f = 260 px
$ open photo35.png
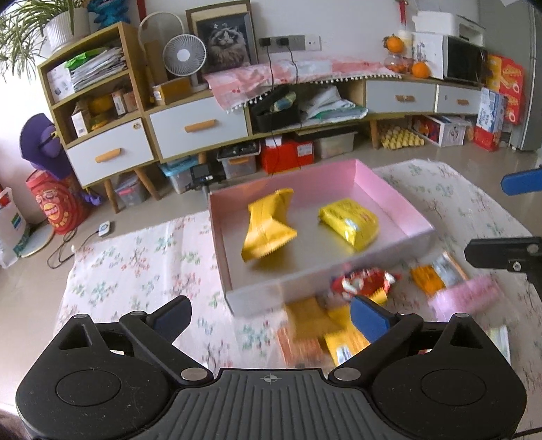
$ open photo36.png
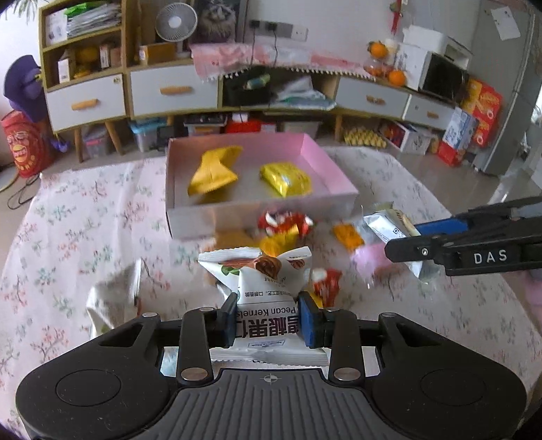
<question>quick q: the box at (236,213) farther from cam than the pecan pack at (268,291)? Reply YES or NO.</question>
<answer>YES</answer>
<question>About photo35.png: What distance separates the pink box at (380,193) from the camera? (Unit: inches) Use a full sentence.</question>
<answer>The depth of the pink box at (380,193) is 14.6 in.</answer>
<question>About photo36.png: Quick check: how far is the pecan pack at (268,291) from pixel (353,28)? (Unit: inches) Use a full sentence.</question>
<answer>The distance from the pecan pack at (268,291) to pixel (353,28) is 61.5 in.</answer>
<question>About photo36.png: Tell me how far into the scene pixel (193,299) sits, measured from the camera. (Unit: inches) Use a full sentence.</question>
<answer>Measured from the camera, pixel (193,299) is 9.9 in away.</answer>
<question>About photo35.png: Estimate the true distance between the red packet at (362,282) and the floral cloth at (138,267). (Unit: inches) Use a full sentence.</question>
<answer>Measured in 3D, the distance from the red packet at (362,282) to the floral cloth at (138,267) is 12.1 in.</answer>
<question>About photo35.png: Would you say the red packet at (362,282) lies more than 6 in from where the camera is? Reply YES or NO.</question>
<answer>YES</answer>
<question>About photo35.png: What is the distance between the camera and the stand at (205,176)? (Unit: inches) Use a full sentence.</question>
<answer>Relative to the camera, the stand at (205,176) sits at a depth of 38.7 in.</answer>
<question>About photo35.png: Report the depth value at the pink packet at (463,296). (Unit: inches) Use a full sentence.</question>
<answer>The image puts the pink packet at (463,296) at a depth of 8.3 in.</answer>
